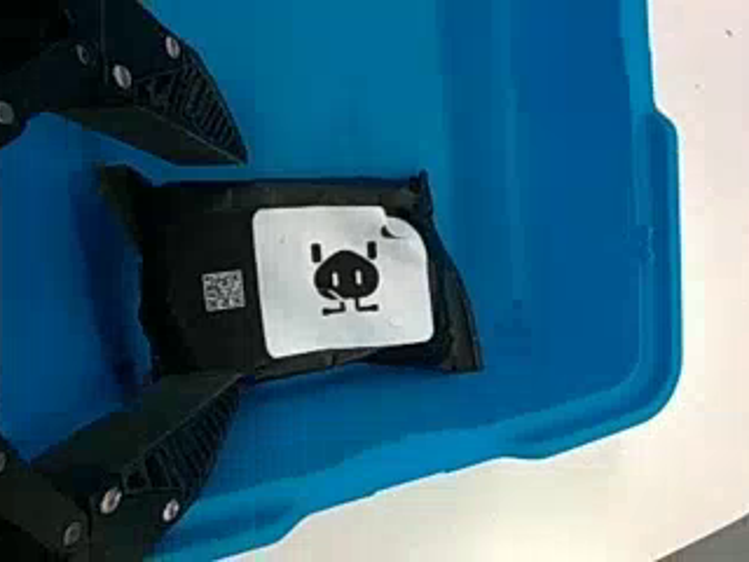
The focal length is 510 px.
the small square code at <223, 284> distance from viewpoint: 18.2 centimeters
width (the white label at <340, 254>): 6.4 centimeters
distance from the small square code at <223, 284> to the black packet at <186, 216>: 2.7 centimeters
